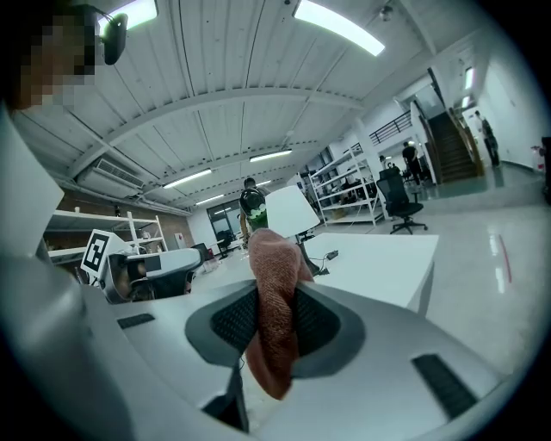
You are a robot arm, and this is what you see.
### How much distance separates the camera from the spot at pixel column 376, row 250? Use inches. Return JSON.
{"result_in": 19.1}

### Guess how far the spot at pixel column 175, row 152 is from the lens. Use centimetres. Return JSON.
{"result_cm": 215.0}

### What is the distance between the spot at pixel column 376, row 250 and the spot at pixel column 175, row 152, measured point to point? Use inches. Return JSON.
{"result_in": 134.7}

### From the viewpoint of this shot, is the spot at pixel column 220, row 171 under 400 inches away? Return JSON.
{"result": true}

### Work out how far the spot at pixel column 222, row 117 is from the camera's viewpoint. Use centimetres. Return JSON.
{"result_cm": 187.3}

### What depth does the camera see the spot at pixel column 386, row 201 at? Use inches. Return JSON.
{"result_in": 74.0}

